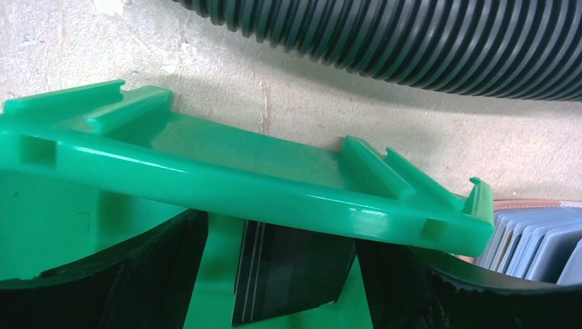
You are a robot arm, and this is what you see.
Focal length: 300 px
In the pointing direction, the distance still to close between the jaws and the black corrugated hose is 1 centimeter.
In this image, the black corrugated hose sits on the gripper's right.
